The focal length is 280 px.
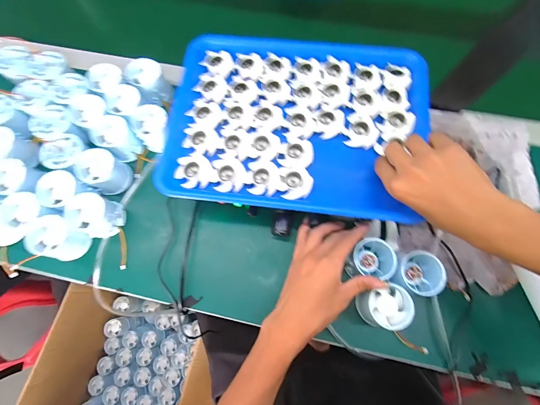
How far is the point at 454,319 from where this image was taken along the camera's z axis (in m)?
0.36

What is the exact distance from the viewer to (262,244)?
40.7cm

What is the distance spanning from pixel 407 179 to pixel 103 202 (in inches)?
15.81

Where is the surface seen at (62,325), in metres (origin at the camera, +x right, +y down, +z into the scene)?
(-0.517, 0.306, 0.690)

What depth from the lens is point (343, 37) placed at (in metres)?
0.64

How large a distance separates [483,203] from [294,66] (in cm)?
29.3

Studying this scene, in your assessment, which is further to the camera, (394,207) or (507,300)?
(507,300)

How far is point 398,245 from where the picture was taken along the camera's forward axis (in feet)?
1.28

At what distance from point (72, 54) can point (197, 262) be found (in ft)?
1.54

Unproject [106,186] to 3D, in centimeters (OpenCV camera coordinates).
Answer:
(-25.1, -2.5, 42.5)

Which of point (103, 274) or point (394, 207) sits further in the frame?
point (103, 274)

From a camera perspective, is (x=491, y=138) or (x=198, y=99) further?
(x=491, y=138)

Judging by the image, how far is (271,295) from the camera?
0.39 meters

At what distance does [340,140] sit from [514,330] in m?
0.34

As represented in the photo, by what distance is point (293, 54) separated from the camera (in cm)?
40.0

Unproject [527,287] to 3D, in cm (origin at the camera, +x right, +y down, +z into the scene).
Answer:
(33.1, 11.0, 35.6)

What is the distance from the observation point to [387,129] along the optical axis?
36.7cm

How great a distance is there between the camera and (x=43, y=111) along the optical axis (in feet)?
1.38

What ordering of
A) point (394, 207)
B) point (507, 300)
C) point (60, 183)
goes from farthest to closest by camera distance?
1. point (60, 183)
2. point (507, 300)
3. point (394, 207)

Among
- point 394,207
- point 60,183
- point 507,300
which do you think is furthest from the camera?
point 60,183

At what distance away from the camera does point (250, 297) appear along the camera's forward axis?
0.39 metres

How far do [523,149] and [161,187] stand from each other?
0.53m

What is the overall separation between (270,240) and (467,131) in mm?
353
